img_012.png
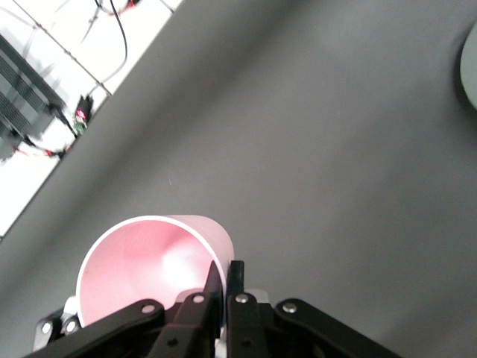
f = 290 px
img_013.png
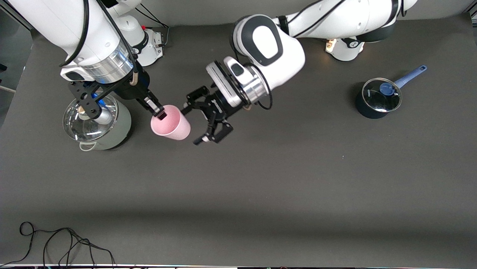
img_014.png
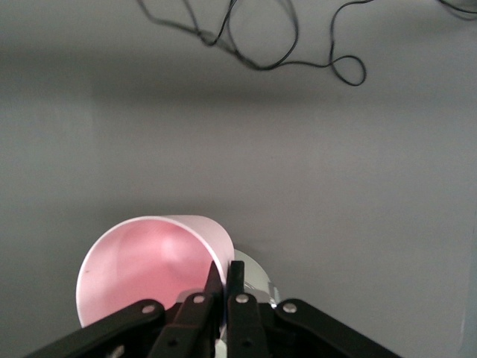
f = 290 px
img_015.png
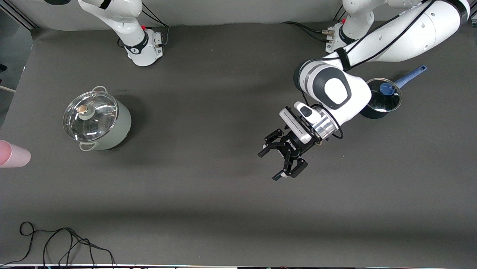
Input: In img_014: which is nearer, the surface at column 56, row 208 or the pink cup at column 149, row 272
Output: the pink cup at column 149, row 272
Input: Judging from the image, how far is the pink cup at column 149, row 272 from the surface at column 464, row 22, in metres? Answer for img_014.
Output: 0.694 m
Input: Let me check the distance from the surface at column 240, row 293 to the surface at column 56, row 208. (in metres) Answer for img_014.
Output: 0.564 m
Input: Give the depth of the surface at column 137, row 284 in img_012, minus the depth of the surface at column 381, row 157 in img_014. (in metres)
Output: -0.373 m
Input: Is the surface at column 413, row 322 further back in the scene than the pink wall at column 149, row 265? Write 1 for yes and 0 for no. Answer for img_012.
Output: 1
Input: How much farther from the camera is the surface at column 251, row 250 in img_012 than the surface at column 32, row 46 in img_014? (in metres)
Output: 0.154 m
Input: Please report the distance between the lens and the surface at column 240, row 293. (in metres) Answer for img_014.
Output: 0.126 m
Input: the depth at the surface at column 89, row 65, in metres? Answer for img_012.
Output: 0.670 m
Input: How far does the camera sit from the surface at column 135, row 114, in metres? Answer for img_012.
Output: 0.668 m
